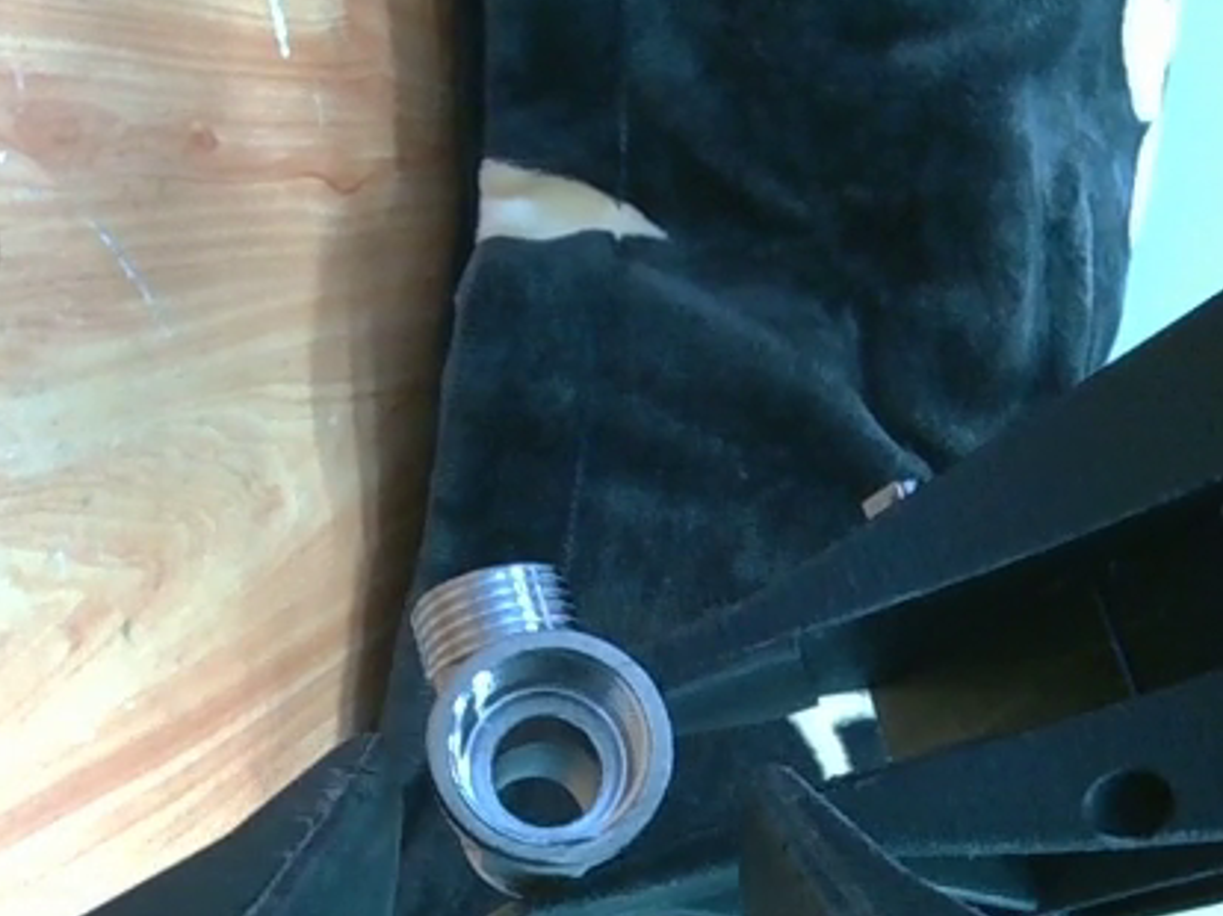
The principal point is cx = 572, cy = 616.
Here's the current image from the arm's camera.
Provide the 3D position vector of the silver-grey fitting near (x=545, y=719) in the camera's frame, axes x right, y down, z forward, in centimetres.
(-0.3, 1.1, 14.1)
